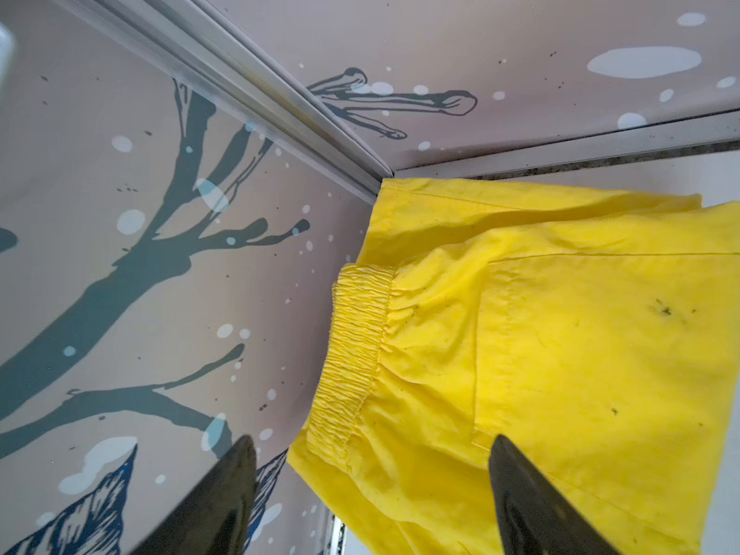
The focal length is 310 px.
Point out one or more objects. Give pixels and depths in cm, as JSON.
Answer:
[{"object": "yellow shorts", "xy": [576, 336], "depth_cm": 20.5}]

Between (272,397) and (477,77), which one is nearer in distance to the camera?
(477,77)

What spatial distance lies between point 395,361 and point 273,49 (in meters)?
0.269

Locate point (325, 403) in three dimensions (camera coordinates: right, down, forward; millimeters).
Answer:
(-41, 108, 290)

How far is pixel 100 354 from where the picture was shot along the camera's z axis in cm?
22.2

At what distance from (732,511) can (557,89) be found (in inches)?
11.45

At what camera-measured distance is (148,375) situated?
0.807ft

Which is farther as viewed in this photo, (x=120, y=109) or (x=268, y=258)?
(x=268, y=258)

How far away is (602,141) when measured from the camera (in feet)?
0.912

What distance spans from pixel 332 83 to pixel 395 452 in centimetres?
30.8

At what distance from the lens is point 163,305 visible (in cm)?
25.0

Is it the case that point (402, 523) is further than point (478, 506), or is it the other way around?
point (402, 523)

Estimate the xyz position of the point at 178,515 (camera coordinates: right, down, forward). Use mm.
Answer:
(-40, 47, 66)

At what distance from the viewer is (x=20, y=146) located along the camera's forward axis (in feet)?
0.604

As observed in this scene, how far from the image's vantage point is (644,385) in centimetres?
18.6

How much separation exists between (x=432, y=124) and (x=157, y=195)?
10.19 inches

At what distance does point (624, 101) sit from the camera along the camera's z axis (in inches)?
9.77

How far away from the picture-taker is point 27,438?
197 mm
